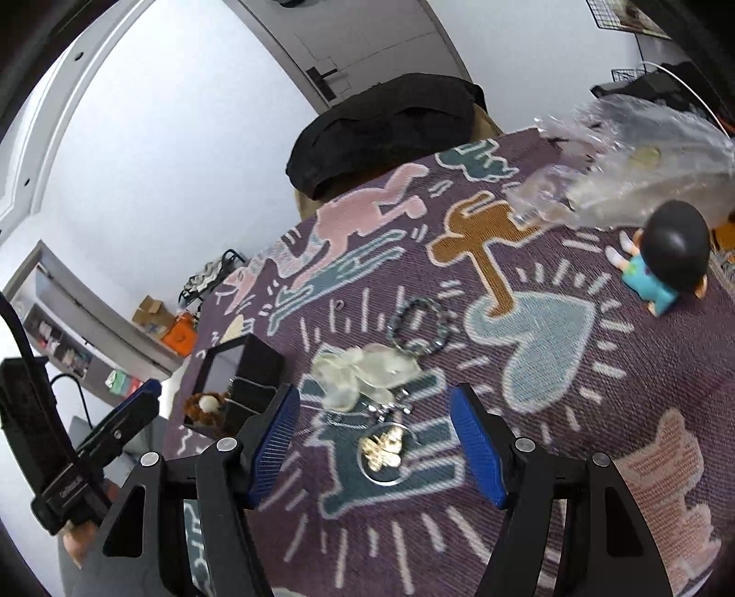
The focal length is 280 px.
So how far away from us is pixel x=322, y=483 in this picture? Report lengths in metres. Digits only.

0.211

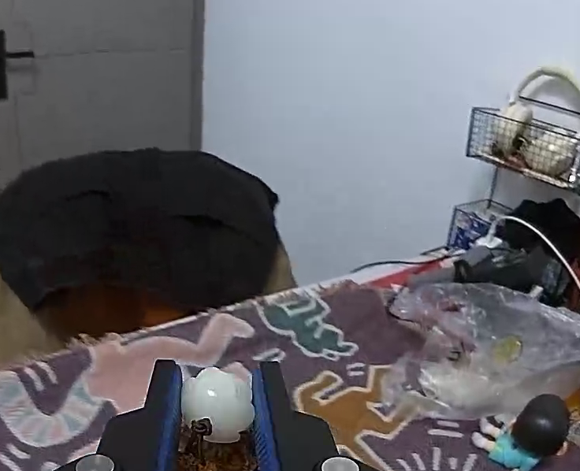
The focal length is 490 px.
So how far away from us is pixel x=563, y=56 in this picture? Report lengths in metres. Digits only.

0.787

